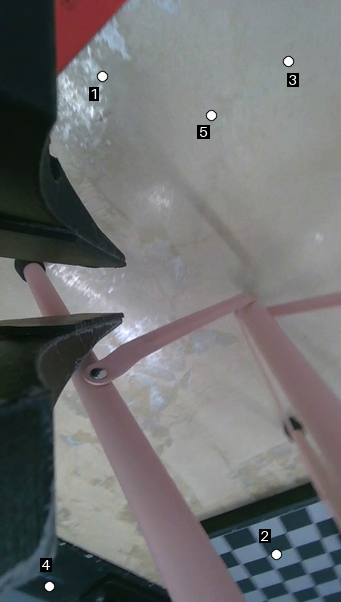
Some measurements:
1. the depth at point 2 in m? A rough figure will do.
0.39 m
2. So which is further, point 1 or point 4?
point 4
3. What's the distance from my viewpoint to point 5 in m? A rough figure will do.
0.20 m
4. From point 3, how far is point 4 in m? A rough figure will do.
0.62 m
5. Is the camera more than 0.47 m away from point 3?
no
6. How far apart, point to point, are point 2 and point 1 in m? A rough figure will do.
0.53 m
